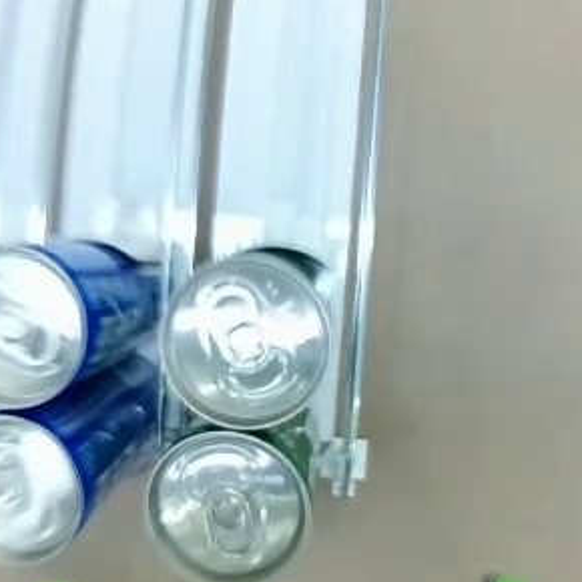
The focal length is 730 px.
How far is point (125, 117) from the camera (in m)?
0.333
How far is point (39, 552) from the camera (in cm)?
22.5
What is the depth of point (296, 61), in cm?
32.6
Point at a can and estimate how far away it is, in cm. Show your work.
Pixel: (45, 318)
Edges: (44, 245), (61, 391)
Size in pixels = √((61 - 44)² + (391 - 245)²) = 147 px
True size ≈ 4.6 cm
Depth = focal length · true size / size in pixels = 730 · 4.6 / 147 = 22.8 cm
